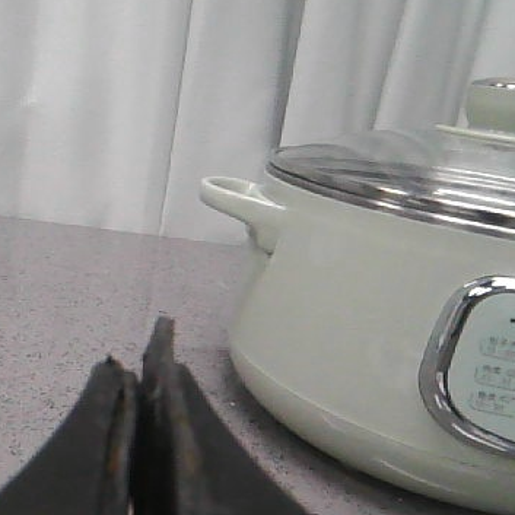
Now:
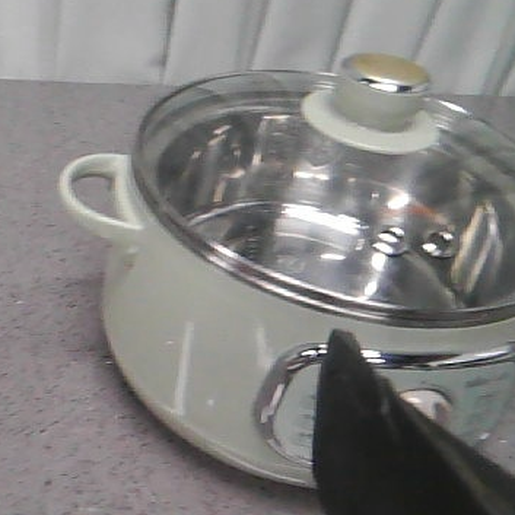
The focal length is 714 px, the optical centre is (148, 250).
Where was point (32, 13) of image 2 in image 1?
[145, 171]
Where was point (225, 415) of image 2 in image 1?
[386, 392]
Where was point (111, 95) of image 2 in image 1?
[212, 247]
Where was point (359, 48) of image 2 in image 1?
hidden
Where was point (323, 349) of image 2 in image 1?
[497, 281]
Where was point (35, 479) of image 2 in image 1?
hidden
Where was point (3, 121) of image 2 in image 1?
[112, 251]
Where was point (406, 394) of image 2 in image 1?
out of view
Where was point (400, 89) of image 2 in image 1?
out of view
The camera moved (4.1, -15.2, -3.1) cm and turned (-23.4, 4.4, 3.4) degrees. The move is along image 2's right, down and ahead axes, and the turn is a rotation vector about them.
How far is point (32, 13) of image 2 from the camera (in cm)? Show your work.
Same point in image 1: (145, 171)
Lens distortion: small
Corrected for the turn = (145, 171) rotated by (23.4, -4.4, -3.4) degrees = (70, -156)
Shift in y = -156 − 13 = -169 px
Pixels from centre = -156 − 250 = -406 px
Depth = (focal length × move down − pixels from centre × move ahead) / shift = (714 × (-15.2) − (-406) × (-3.1)) / (-169) = (-10852.8 − 1258.6) / (-169) = -12111.4 / (-169) = 71.7 cm
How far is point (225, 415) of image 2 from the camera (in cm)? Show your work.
Same point in image 1: (386, 392)
Lens distortion: small
Corrected for the turn = (386, 392) rotated by (23.4, -4.4, -3.4) degrees = (326, 84)
Shift in y = 84 − 415 = -331 px
Pixels from centre = 84 − 250 = -166 px
Depth = (focal length × move down − pixels from centre × move ahead) / shift = (714 × (-15.2) − (-166) × (-3.1)) / (-331) = (-10852.8 − 514.6) / (-331) = -11367.4 / (-331) = 34.3 cm
